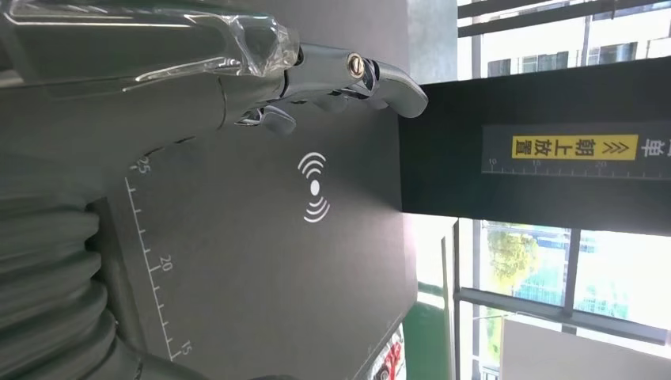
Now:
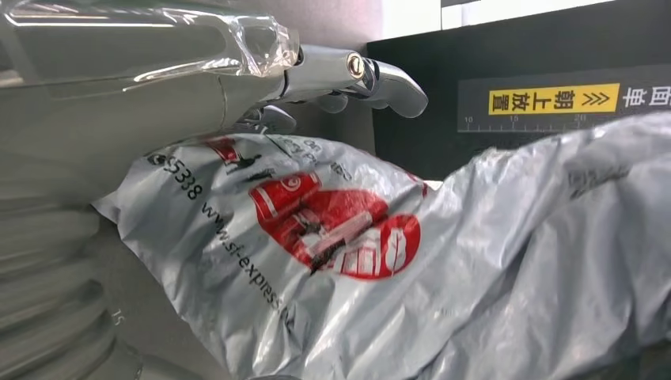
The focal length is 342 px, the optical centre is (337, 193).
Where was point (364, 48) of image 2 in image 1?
hidden
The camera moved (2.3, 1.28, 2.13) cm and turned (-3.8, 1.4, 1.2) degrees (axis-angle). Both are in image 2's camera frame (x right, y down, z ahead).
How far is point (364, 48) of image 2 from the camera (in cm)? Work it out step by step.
Same point in image 1: hidden, so can't triangulate
Depth by eye ≈ 36.0 cm
